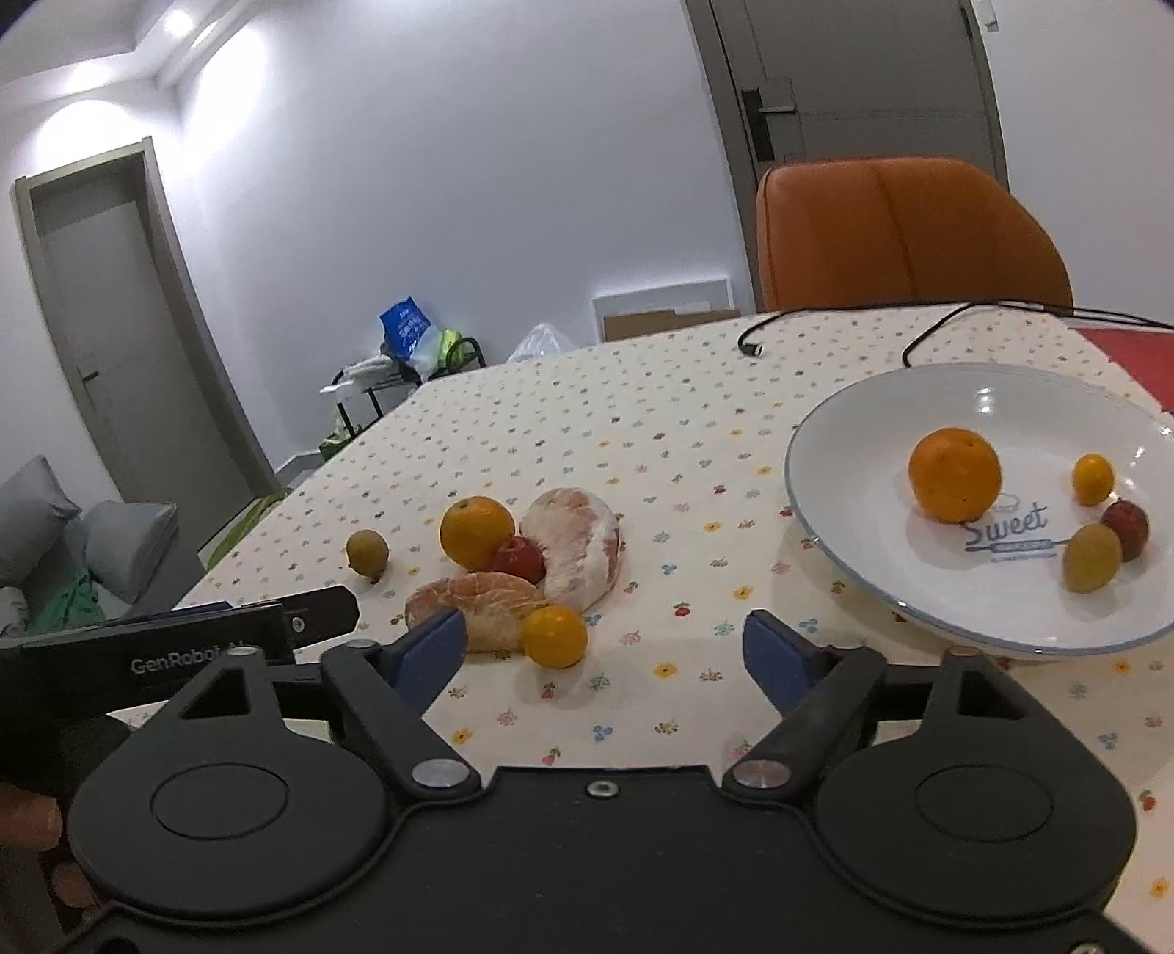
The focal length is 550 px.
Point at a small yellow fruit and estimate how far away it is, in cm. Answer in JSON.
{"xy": [552, 630], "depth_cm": 19.7}
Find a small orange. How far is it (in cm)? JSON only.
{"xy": [955, 475], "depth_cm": 19.0}
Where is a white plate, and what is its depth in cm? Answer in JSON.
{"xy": [850, 448], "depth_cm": 24.1}
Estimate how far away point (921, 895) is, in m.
0.033
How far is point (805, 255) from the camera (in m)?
0.531
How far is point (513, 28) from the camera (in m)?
1.276
